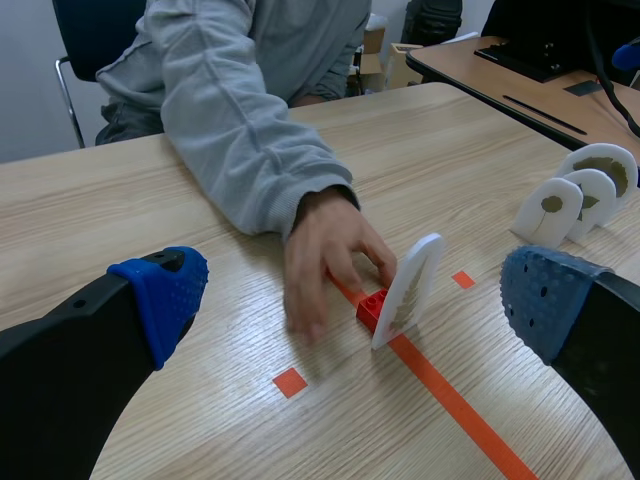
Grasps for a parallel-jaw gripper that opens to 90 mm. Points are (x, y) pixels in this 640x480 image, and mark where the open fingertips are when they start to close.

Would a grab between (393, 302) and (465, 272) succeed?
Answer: No

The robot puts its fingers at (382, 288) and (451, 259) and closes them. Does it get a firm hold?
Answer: Yes

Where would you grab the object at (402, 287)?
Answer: [[376, 292], [450, 251]]

